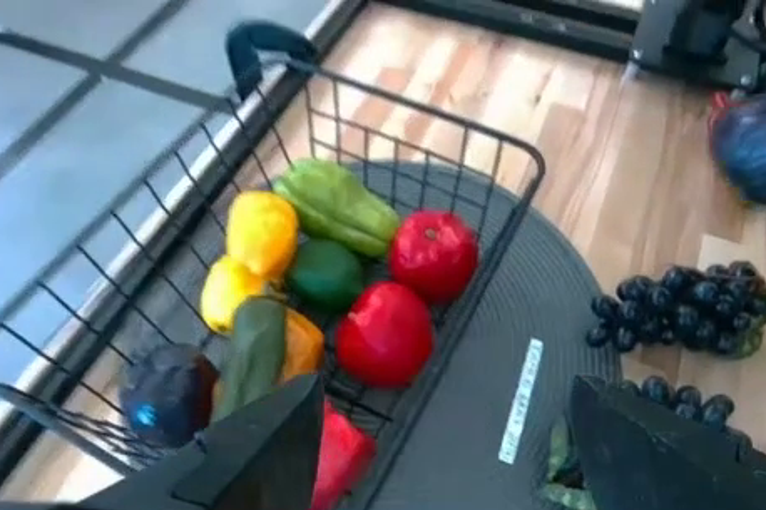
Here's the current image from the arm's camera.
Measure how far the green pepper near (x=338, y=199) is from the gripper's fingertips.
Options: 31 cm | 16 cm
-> 31 cm
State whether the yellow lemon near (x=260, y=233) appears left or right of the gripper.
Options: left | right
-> left
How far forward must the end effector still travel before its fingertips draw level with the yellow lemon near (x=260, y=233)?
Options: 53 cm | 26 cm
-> 26 cm
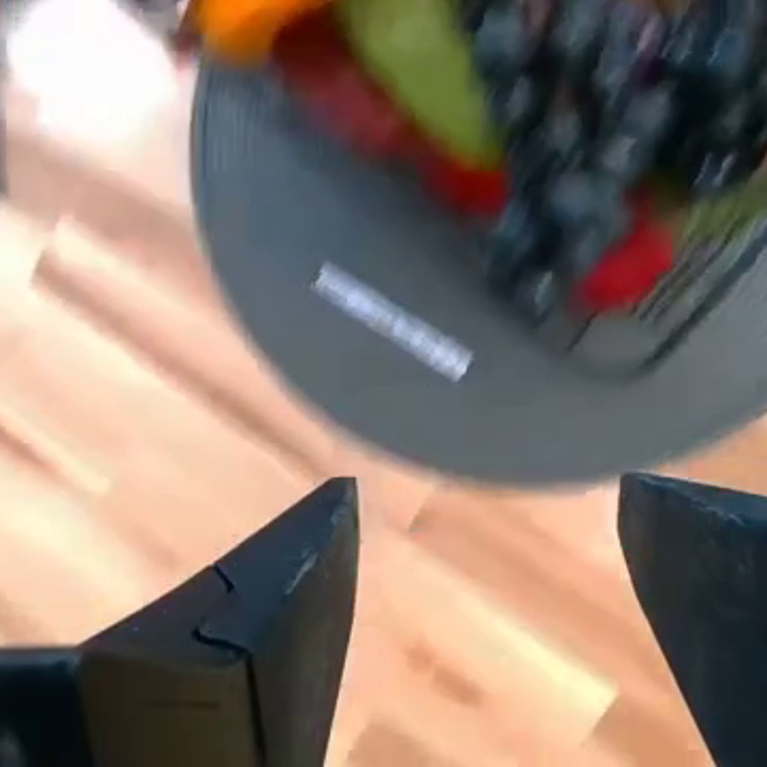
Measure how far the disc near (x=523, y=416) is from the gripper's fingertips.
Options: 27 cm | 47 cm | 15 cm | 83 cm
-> 27 cm
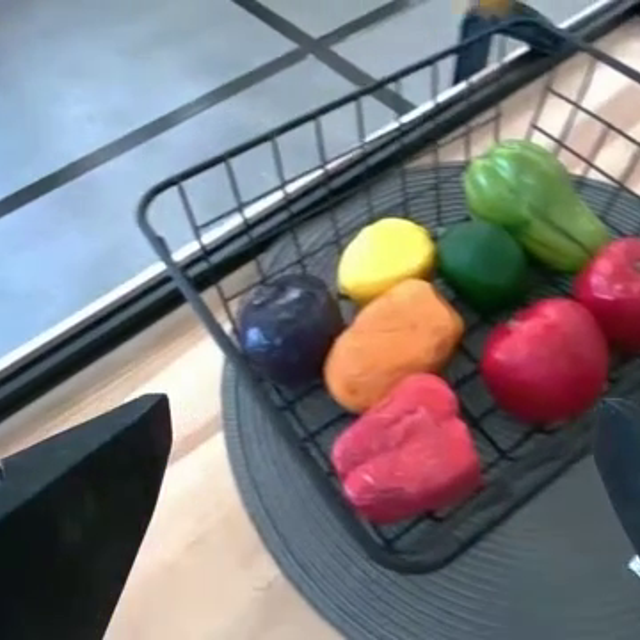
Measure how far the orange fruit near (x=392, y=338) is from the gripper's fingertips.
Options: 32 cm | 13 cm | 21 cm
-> 21 cm
